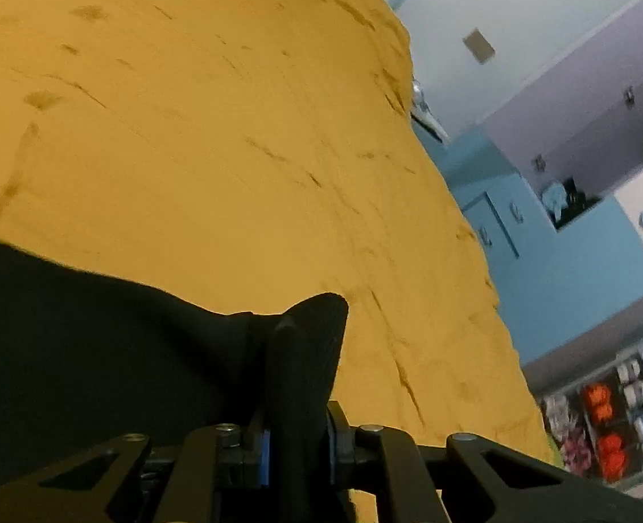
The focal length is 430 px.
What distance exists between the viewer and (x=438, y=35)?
1.689 metres

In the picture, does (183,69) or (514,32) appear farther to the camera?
(514,32)

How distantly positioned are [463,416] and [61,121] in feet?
1.463

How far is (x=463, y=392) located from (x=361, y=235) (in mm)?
203

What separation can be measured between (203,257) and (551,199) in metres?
1.881

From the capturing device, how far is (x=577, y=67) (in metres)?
1.379

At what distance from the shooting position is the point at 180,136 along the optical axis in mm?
351

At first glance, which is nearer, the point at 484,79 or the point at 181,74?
the point at 181,74

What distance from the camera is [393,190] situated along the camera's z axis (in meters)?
0.642

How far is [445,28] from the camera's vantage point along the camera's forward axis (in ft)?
5.447

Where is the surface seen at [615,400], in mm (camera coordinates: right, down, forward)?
(1261, 544, 1437)

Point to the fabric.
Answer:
(62, 362)

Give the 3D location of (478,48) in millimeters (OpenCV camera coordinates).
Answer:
(734, -1016, 1748)

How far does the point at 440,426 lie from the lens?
1.163ft

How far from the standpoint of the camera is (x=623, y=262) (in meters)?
1.312

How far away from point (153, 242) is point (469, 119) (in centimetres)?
213.2

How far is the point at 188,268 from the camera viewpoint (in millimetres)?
268

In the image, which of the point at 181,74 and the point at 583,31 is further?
the point at 583,31
